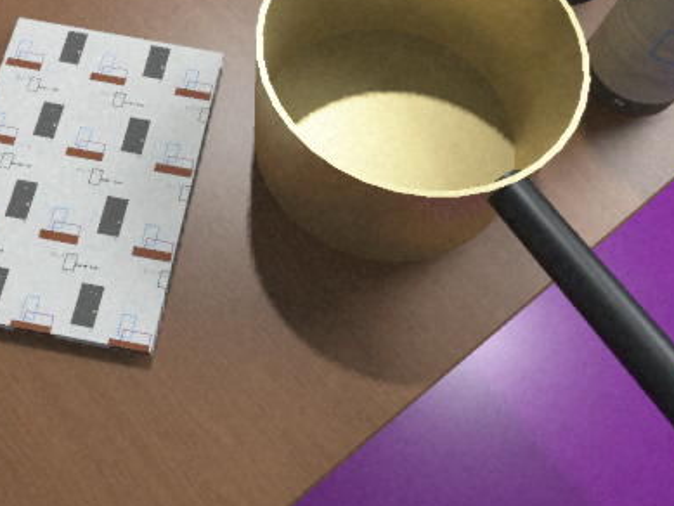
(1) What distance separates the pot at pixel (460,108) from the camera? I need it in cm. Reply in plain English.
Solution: Maybe 48.3 cm.
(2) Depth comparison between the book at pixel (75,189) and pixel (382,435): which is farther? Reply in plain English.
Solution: That's pixel (382,435).
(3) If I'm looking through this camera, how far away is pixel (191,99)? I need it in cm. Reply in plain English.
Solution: 45.2 cm from the camera.
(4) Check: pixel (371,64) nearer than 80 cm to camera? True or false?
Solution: True
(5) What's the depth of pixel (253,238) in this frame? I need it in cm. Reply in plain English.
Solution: Close to 43.7 cm.
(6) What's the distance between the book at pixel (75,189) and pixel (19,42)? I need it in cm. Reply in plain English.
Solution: About 11.1 cm, straight-line.
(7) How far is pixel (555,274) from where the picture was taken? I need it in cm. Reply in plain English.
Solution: Estimated at 35.0 cm.
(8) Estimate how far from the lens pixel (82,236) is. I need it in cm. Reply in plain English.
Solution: Somewhere near 41.1 cm.
